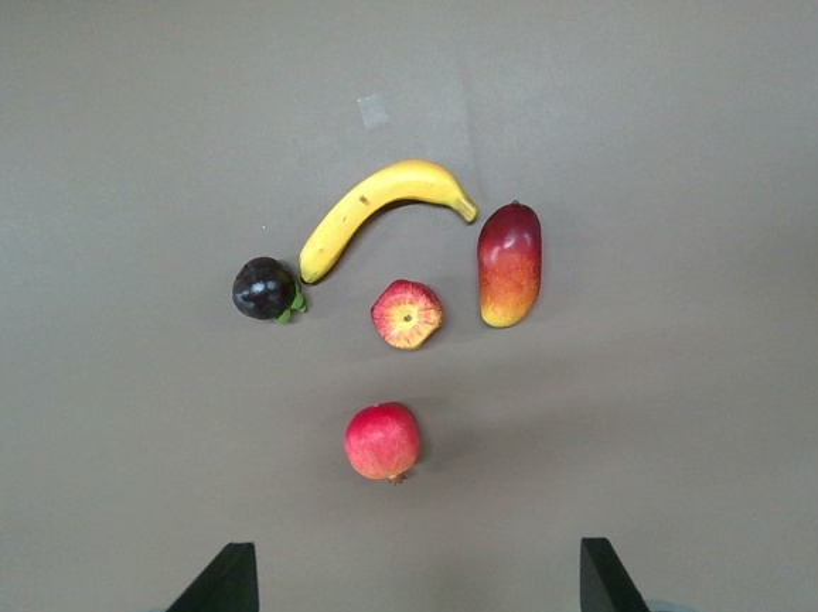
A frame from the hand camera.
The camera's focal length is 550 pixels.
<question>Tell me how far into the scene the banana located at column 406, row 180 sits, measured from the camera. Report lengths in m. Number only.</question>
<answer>0.522</answer>
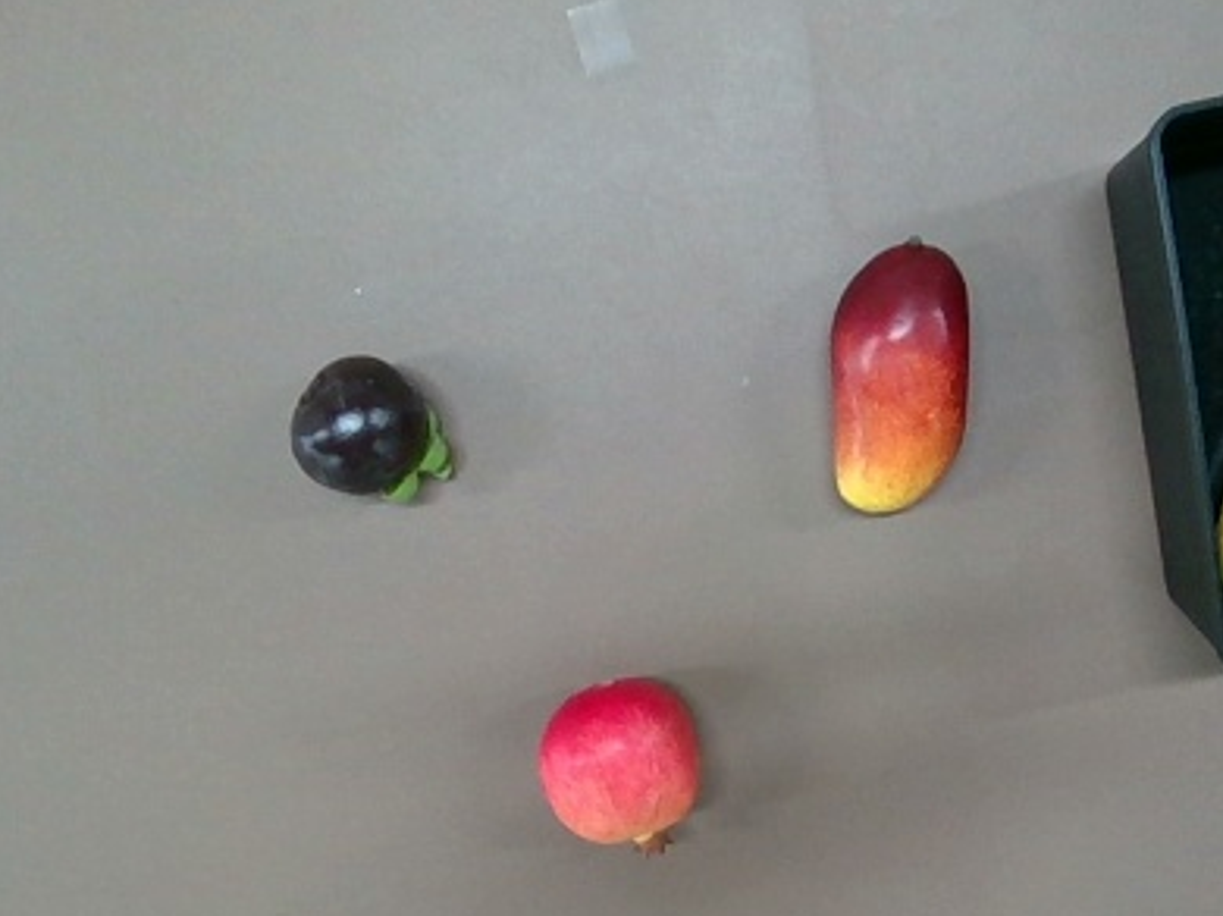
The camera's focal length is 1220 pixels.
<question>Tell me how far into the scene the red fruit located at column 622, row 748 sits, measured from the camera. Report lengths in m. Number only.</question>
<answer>0.562</answer>
